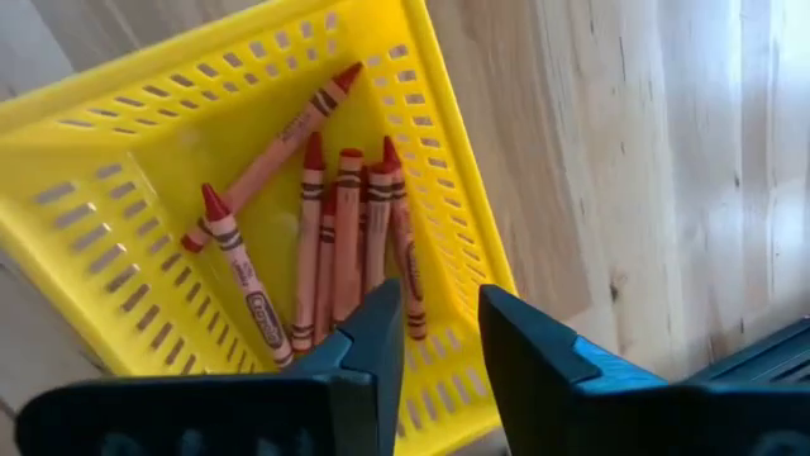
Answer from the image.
**Counting pixel rows from the top of the image, which of the pink-red crayon @ (333, 93) or the red crayon @ (400, 213) has the lower row index?**
the pink-red crayon

**If you swept your eyes up from the bottom edge of the picture, which of the red crayon @ (400, 213) or the pink-red crayon @ (333, 93) would you come to first?**
the red crayon

